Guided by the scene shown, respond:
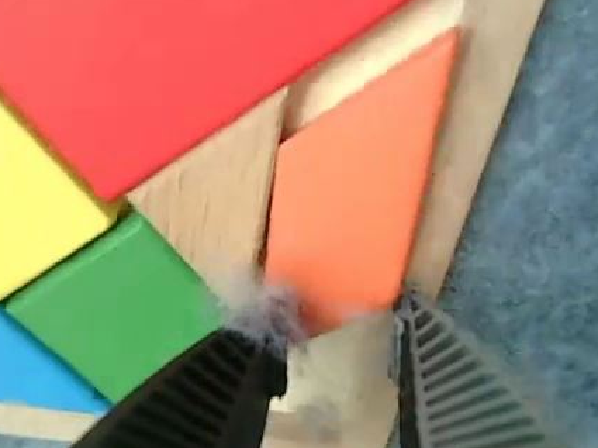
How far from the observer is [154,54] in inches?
3.81

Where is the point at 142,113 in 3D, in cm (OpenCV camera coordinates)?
(-2.5, -1.7, 10.1)

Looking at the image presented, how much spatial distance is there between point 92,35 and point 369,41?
4.2 cm

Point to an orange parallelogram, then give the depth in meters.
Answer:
[355,192], 0.105 meters

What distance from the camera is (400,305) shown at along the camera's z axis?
114 millimetres

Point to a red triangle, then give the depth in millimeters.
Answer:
(180, 37), 95 millimeters

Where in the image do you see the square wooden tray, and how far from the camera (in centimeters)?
(504, 90), 10.0 centimeters

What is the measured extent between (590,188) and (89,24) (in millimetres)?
92

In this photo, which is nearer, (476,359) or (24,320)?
(476,359)

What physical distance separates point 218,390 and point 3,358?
0.174ft

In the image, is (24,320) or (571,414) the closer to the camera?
(24,320)

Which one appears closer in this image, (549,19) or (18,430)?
(549,19)

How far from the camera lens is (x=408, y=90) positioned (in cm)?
9.5

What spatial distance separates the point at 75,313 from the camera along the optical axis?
123mm

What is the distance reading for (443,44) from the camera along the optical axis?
92 millimetres

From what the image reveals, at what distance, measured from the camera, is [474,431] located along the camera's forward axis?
8.7 centimetres

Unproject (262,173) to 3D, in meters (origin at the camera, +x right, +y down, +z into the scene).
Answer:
(-0.006, -0.008, 0.107)

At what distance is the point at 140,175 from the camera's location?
0.11 metres

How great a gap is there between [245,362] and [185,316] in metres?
0.02

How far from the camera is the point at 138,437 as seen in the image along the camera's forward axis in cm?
9.1
